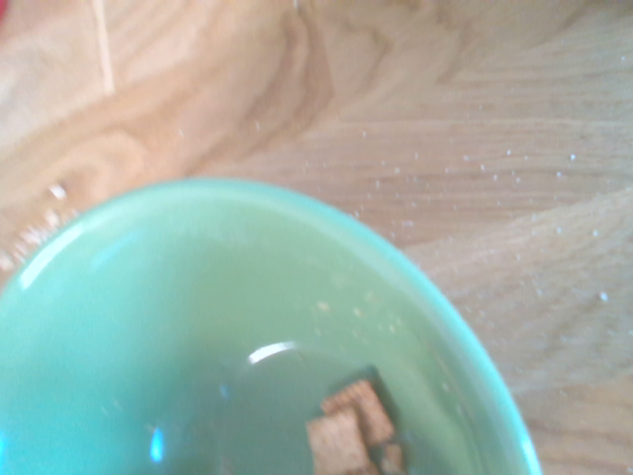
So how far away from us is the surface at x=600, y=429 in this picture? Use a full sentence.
The camera depth at the surface at x=600, y=429 is 16.5 cm.

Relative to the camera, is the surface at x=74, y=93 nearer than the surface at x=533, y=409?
no

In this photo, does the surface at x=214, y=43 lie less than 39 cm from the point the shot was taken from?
yes

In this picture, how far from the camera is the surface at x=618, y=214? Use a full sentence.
The range from the camera to the surface at x=618, y=214 is 16.8 cm.

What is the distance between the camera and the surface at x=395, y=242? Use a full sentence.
From the viewpoint of this photo, the surface at x=395, y=242 is 19.7 cm away.

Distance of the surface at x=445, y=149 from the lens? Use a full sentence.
The distance between the lens and the surface at x=445, y=149 is 19.2 cm.

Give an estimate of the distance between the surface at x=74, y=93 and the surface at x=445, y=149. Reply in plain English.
Straight-line distance, the surface at x=74, y=93 to the surface at x=445, y=149: 17.0 cm.

